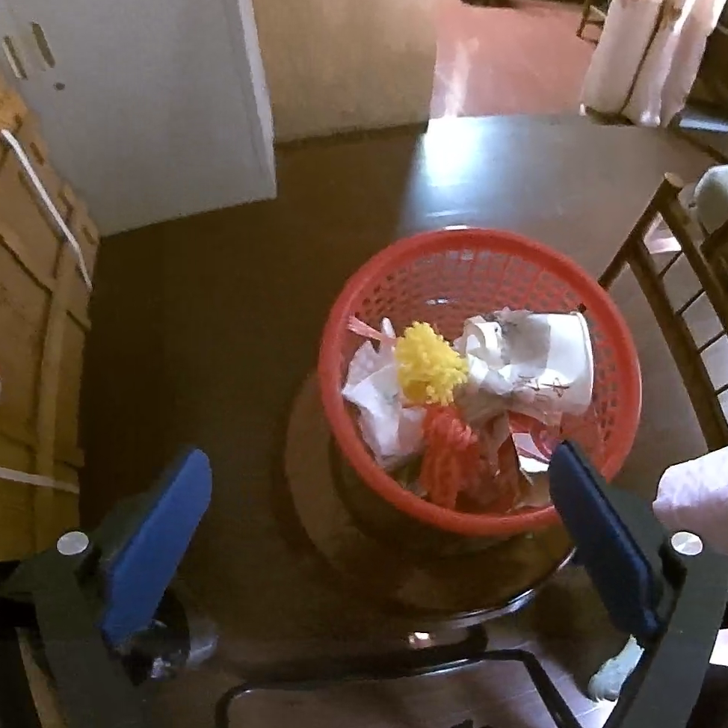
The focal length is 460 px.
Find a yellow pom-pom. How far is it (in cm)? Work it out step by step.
Location: (430, 368)
Edges: (397, 342), (452, 395)
Apparent size = √((452 - 397)² + (395 - 342)²) = 76 px
Physical size ≈ 5.0 cm
Distance from the camera = focal length × physical size / apparent size = 460 × 5.0 / 76 = 30.3 cm
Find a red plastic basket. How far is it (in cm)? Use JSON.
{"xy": [443, 278], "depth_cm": 34.2}
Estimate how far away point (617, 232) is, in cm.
112.3
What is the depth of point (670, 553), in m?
0.07
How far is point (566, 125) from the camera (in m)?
1.42
